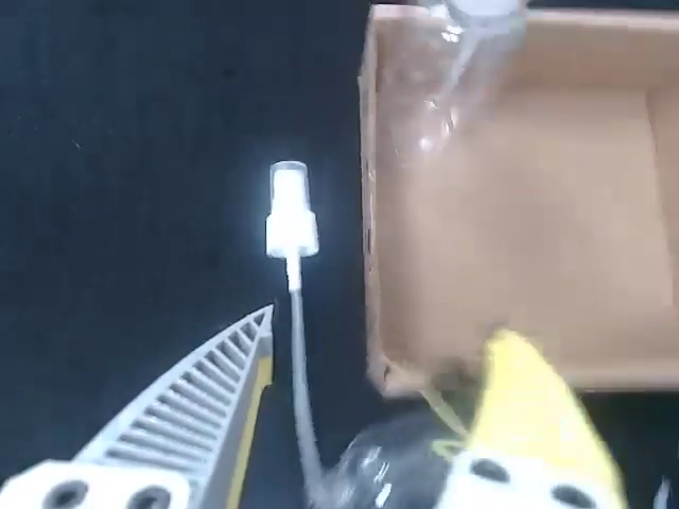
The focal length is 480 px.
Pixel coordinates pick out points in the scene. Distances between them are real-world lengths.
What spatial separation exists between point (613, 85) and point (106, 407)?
11.14 inches

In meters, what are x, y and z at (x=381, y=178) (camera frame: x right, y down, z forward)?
(0.026, -0.033, 0.232)

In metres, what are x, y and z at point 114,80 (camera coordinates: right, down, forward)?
(-0.104, -0.082, 0.237)

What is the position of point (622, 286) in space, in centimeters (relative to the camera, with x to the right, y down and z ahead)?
(13.8, 1.8, 22.7)

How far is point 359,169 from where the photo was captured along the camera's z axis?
234 millimetres

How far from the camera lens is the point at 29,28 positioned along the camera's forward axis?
0.241m

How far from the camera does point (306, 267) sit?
0.739ft

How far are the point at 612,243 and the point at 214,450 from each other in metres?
0.216

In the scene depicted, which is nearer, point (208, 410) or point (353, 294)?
point (208, 410)

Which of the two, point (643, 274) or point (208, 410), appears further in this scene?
point (643, 274)

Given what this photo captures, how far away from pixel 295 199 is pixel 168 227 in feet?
0.204

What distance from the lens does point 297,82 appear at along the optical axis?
24.0cm

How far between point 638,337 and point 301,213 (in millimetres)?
165

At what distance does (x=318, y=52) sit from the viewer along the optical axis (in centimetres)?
24.3

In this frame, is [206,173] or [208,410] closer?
[208,410]

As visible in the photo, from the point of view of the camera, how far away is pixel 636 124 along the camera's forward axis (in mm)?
241

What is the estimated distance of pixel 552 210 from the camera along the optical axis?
0.762 feet

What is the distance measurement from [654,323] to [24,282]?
0.289m

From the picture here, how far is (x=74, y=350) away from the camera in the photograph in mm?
216

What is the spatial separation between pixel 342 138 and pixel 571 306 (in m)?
0.134

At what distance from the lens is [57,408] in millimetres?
212
